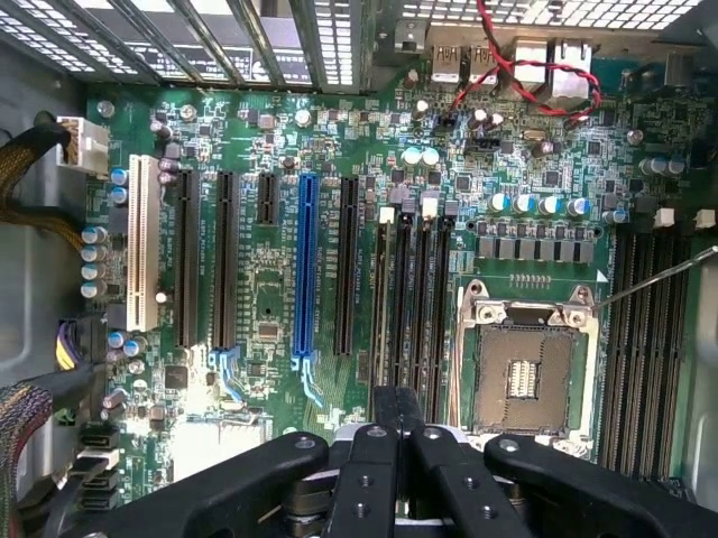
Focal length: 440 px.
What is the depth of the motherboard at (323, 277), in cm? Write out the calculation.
True span ≈ 27.0 cm
Endpoints: (84, 295), (616, 257)
Span in pixels = √((616 − 84)² + (295 − 257)²) = 533 px
Distance = focal length × true span ÷ span in pixels = 440 × 27.0 ÷ 533 = 22.3 cm
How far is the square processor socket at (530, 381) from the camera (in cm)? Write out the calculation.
True span ≈ 4.8 cm
Endpoints: (478, 377), (568, 384)
Span in pixels = √((568 − 478)² + (384 − 377)²) = 90 px
Distance = focal length × true span ÷ span in pixels = 440 × 4.8 ÷ 90 = 23.5 cm
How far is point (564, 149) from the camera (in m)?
0.223
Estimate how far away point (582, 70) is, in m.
0.191
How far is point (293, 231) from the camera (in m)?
0.225
